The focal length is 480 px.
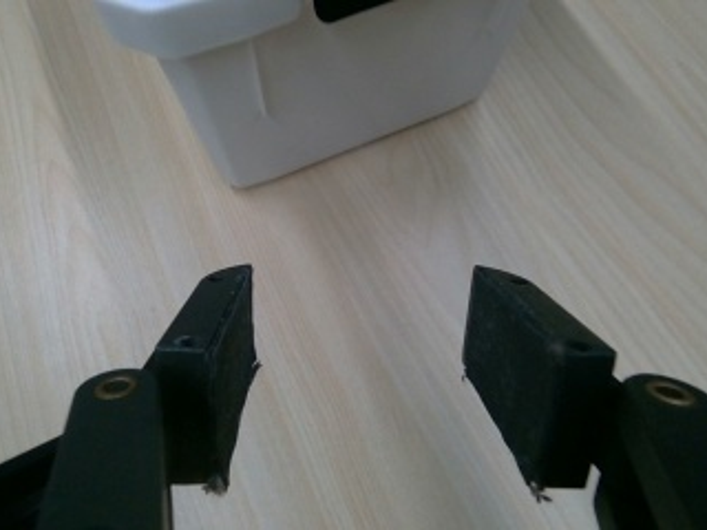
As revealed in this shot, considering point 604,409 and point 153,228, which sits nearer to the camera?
point 604,409

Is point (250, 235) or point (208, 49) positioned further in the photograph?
point (250, 235)

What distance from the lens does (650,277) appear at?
9.95 inches

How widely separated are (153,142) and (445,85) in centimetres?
15.9

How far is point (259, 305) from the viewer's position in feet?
0.774

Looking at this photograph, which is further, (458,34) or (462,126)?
(462,126)

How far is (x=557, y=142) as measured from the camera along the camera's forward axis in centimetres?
27.4

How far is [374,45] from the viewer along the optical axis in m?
0.187

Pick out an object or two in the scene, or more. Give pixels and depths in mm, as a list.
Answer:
- box [332, 82]: 197 mm

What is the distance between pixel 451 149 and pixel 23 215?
235 mm

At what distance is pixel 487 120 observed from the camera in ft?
0.907

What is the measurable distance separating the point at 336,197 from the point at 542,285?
0.371 feet

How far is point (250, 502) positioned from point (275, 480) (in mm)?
14

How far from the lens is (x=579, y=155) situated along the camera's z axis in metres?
0.273

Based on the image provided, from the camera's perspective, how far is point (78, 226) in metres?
0.243

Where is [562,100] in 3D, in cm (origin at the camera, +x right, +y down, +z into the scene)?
(11.8, -9.4, 28.3)

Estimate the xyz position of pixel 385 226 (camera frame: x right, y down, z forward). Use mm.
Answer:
(16, -20, 253)

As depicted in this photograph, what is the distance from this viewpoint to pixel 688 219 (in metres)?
0.264
